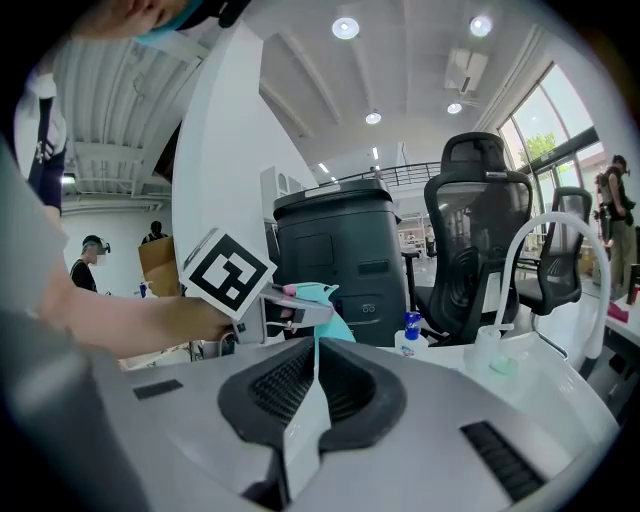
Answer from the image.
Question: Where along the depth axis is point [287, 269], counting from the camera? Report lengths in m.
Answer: 0.65m.

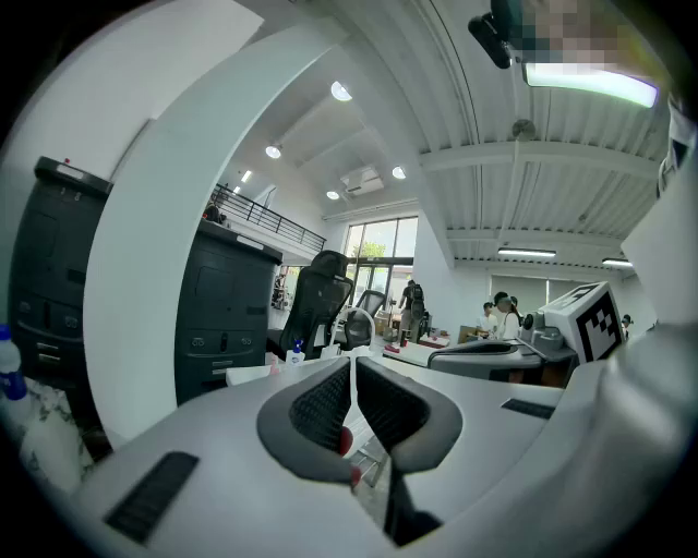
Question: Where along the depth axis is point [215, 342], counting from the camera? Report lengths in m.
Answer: 0.56m.

